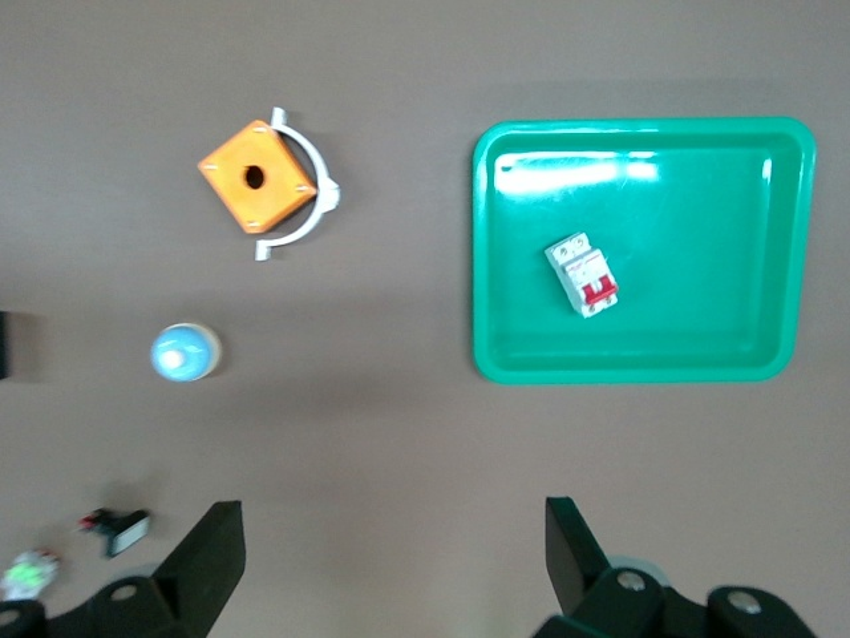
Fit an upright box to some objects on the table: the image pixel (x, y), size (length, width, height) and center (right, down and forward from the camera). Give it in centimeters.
- blue round button: [187, 351]; [5.8, 5.8, 3.9]; [-25.0, 3.4, 54.4] cm

